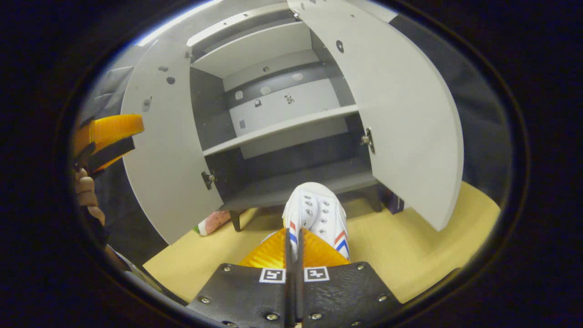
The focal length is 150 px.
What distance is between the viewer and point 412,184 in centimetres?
16.7

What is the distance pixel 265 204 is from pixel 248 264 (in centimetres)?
32.2

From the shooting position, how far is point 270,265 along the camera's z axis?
75 mm

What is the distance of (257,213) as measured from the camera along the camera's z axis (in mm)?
592

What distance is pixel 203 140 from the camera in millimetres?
415

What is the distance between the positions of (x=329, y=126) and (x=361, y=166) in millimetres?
241

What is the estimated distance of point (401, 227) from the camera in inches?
10.47

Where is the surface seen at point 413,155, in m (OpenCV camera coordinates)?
(0.169, -0.020, 0.151)

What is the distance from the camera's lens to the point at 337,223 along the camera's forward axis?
14.9cm

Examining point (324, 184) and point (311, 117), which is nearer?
point (311, 117)

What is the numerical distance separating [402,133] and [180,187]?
0.467 meters

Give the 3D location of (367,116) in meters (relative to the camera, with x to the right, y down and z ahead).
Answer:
(0.163, -0.124, 0.267)

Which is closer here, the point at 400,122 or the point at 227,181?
the point at 400,122

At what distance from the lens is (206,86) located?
0.454 metres

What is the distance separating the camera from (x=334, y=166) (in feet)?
1.743

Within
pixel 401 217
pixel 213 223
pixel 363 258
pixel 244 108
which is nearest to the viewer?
pixel 363 258

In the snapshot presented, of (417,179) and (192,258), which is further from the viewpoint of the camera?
(192,258)

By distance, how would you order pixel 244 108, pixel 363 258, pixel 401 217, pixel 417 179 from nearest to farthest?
pixel 417 179
pixel 363 258
pixel 401 217
pixel 244 108

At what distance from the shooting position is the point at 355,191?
0.534 meters

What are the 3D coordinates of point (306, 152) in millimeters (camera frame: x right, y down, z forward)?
(61, -71, 620)

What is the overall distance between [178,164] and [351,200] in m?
0.562

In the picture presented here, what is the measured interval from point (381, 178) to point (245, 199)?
1.305ft

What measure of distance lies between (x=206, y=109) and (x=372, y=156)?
23.28 inches
